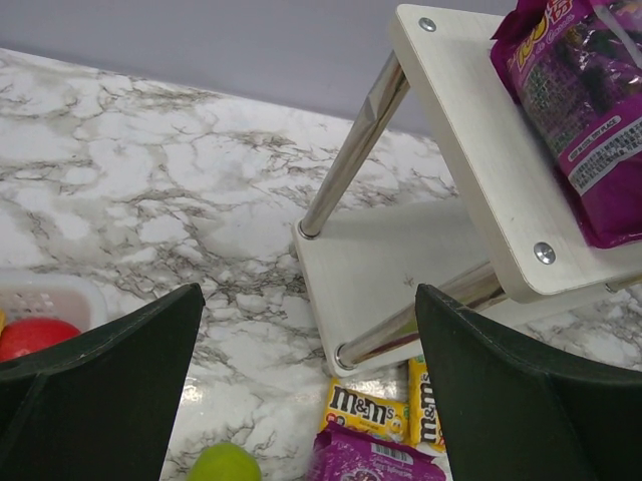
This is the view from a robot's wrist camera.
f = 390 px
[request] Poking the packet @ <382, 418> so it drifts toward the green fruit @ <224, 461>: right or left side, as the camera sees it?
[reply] right
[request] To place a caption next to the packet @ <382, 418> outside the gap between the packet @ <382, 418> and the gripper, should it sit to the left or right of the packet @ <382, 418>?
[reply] right
